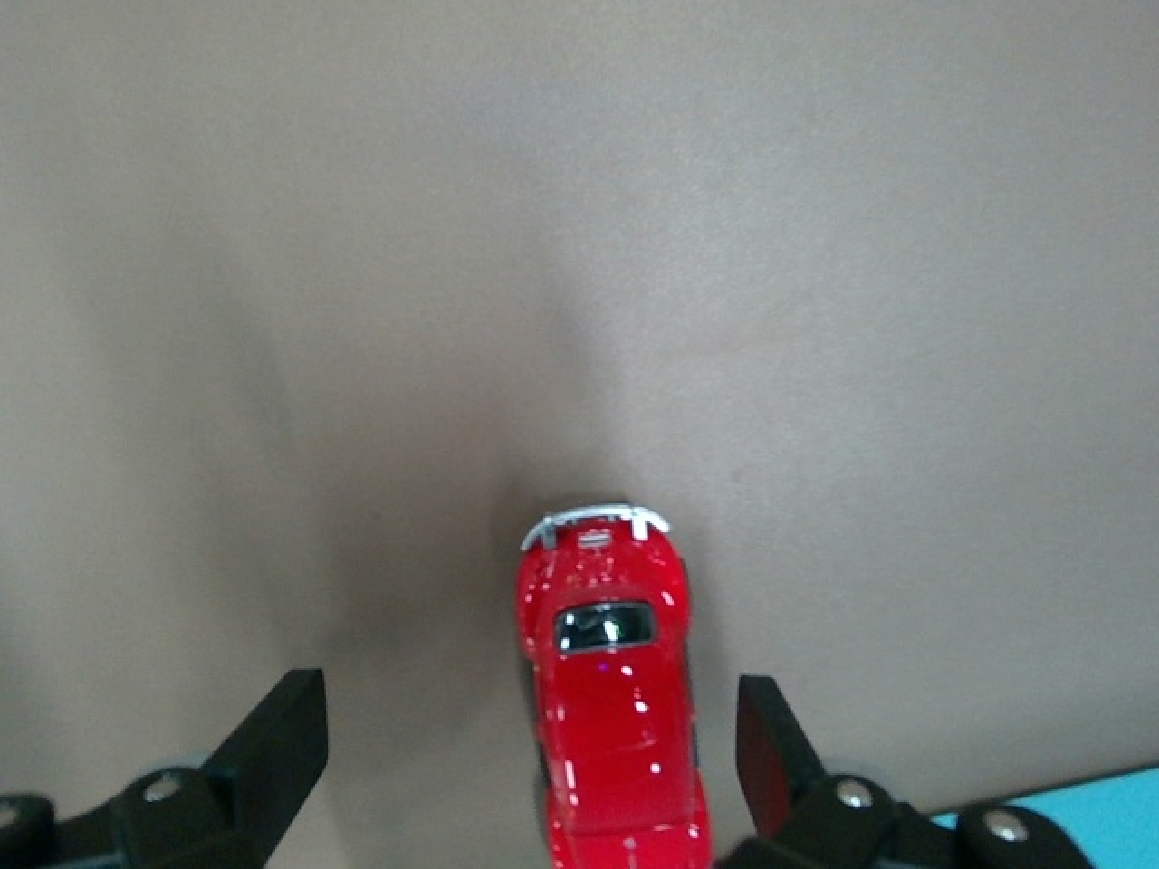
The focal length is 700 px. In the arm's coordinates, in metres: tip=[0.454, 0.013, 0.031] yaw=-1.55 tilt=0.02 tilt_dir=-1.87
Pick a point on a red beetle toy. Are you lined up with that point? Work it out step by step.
Red beetle toy: pixel (609, 726)
Going straight down, the gripper lands at: (537, 692)
Offset right in the image ≈ 0.016 m
Offset up in the image ≈ 0.000 m
Image right, in the arm's axes = (cos(yaw), sin(yaw)) = (cos(-1.55), sin(-1.55)) = (0.021, -1.000)
Image up, in the arm's axes = (-sin(yaw), cos(yaw)) = (1.000, 0.021)
Move = offset right × image right + offset up × image up = 0.016 × (0.021, -1.000) + 0.000 × (1.000, 0.021) = (0.000, -0.016) m
New position = tip + move = (0.454, 0.013) + (0.000, -0.016) = (0.454, -0.003) m
Distance to move = √(0.000² + (-0.016)²) = 0.016 m
Lined up (within 0.02 m)? 0.016 < 0.02, so yes
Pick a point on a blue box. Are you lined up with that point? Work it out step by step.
Blue box: pixel (1087, 808)
Going straight down, the gripper lands at: (537, 692)
Offset right in the image ≈ 0.151 m
Offset up in the image ≈ -0.050 m
Image right, in the arm's axes = (cos(yaw), sin(yaw)) = (cos(-1.55), sin(-1.55)) = (0.021, -1.000)
Image up, in the arm's axes = (-sin(yaw), cos(yaw)) = (1.000, 0.021)
Move = offset right × image right + offset up × image up = 0.151 × (0.021, -1.000) + (-0.050) × (1.000, 0.021) = (-0.047, -0.152) m
New position = tip + move = (0.454, 0.013) + (-0.047, -0.152) = (0.407, -0.139) m
Distance to move = √((-0.047)² + (-0.152)²) = 0.159 m
Lined up (within 0.02 m)? 0.159 ≥ 0.02, so no
